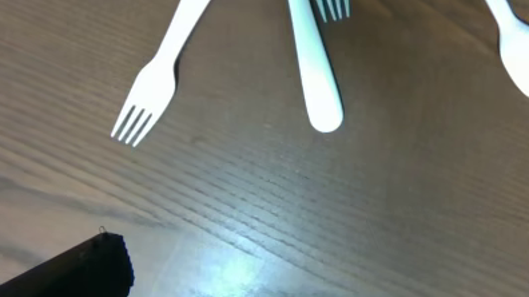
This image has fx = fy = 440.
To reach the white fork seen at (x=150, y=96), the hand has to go left.
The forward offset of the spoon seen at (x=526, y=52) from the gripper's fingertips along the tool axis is 7.9 inches.
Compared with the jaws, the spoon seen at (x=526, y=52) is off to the right.
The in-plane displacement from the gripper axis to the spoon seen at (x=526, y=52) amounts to 5.2 inches right and 0.9 inches down.
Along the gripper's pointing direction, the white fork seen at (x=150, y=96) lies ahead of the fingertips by 7.3 inches.
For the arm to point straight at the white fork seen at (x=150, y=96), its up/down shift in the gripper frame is 1.9 inches down.
